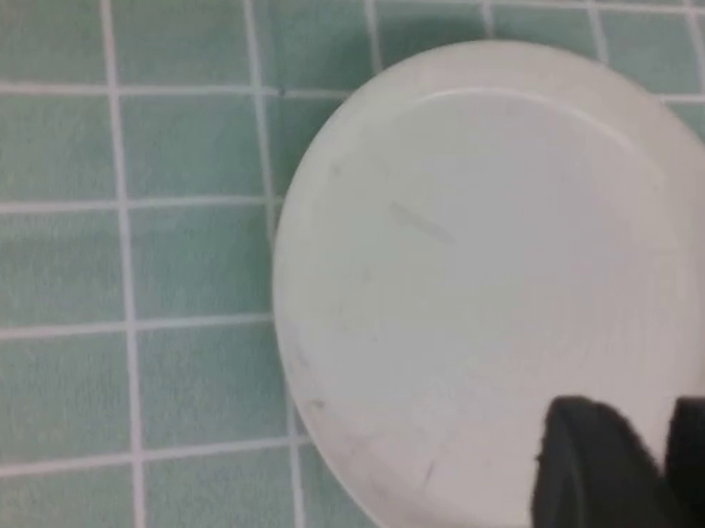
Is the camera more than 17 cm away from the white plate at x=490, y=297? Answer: yes
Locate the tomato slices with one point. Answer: not in frame
